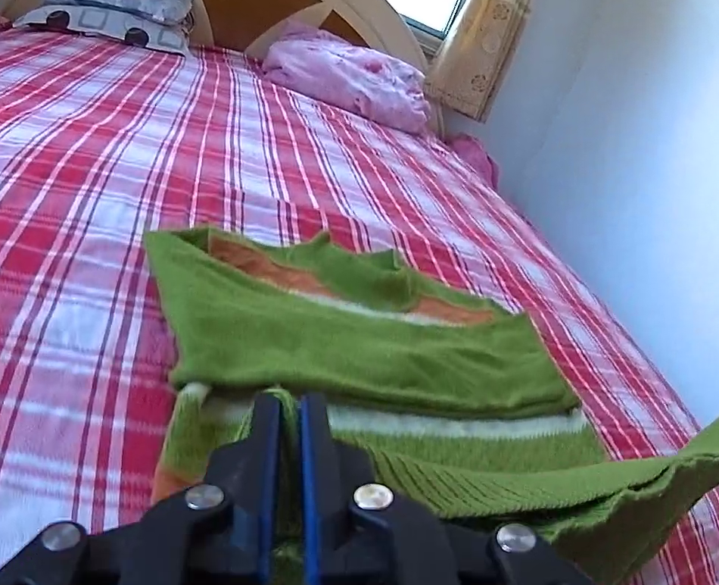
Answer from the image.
Who's closer to the camera, the spot at (529, 29) or the green striped sweater @ (364, 347)? Format: JSON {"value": "green striped sweater @ (364, 347)"}
Is the camera more than 40 centimeters away from the spot at (231, 136)? Format: JSON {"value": true}
Tell me how far into the scene the spot at (7, 400) sits, measured from the camera. I need it in centimeters. Format: JSON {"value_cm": 20.3}
Report the depth value at the spot at (154, 161). I need it in centimeters. Format: JSON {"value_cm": 54.5}
Given the spot at (216, 530) and the spot at (202, 131), return the one closer to the camera. Format: JSON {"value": "spot at (216, 530)"}
What depth does the camera see the spot at (266, 517) at? I need it in centimeters. Format: JSON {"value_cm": 7.1}
Q: distance between the spot at (231, 136) and the green striped sweater @ (364, 347)? I need it in centimeters. Format: JSON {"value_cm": 53.6}
Could you work out the distance between the spot at (7, 400) and the spot at (154, 161)? I need it in centimeters. Format: JSON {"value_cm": 42.1}
